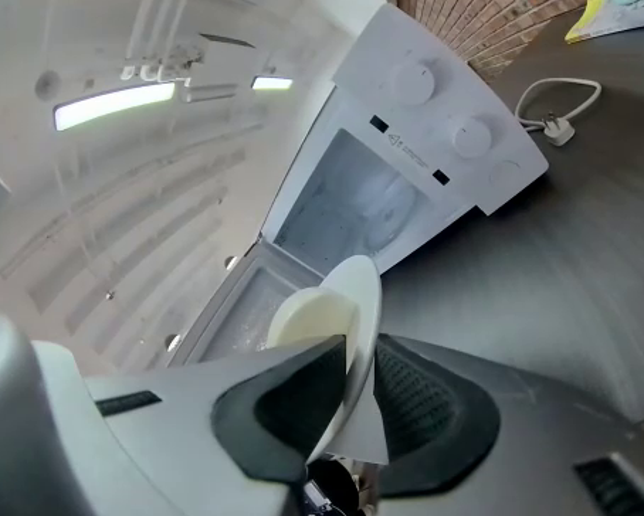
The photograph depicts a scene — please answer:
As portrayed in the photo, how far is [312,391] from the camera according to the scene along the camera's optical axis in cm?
8.7

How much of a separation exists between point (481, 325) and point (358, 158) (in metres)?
0.477

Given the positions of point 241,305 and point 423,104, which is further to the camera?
point 241,305

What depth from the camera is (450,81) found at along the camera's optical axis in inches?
5.10

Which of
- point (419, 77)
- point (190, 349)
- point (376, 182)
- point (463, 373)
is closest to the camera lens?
point (463, 373)

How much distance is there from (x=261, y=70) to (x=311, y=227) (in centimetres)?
350.1

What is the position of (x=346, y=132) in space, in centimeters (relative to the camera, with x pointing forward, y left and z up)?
(24.9, -2.8, 16.4)

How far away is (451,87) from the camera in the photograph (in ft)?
0.435

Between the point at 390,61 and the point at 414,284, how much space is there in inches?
11.50

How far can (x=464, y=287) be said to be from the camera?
21.5 centimetres

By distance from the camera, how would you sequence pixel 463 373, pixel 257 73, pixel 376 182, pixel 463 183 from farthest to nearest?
pixel 257 73 > pixel 376 182 > pixel 463 183 > pixel 463 373

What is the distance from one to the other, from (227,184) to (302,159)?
5345mm

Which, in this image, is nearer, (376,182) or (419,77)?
(419,77)

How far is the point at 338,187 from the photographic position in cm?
59.0

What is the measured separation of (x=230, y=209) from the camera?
5.094m

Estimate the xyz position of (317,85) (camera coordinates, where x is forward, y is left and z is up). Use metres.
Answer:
(3.719, 0.237, 3.630)

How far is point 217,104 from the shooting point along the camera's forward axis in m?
3.029

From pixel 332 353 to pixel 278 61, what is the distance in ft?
14.590

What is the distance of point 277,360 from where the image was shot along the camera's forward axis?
80 millimetres

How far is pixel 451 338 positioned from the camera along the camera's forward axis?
0.196 meters

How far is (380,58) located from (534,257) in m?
0.240

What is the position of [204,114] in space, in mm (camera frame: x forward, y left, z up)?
(2946, 2043, 2290)

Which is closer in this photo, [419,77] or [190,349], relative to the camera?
[419,77]
